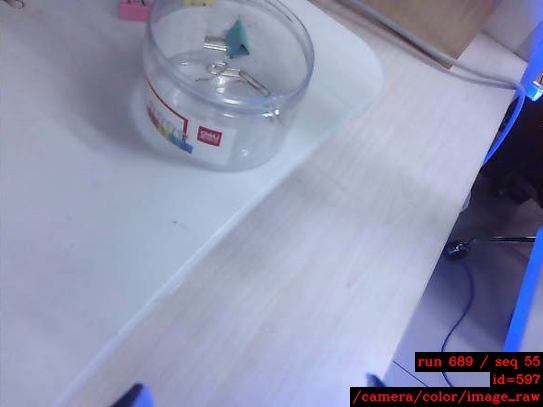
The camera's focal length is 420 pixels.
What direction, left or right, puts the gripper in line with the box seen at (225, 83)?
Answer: Left
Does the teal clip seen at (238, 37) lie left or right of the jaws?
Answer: Left
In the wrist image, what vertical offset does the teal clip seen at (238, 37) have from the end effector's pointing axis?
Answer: Up 4.7 centimetres
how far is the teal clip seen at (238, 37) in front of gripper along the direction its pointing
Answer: 28.5 centimetres
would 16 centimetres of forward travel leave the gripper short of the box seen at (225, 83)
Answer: Yes
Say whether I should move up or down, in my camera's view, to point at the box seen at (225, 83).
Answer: Up
